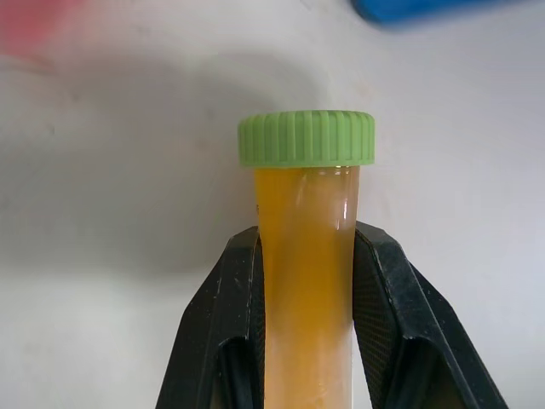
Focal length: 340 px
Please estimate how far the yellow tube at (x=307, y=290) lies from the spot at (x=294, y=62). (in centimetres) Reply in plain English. Looks like 7.3 cm.
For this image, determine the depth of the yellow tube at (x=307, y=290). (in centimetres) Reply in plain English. Close to 8.2 cm.
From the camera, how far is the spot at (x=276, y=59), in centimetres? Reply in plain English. Looks like 10.8 cm.
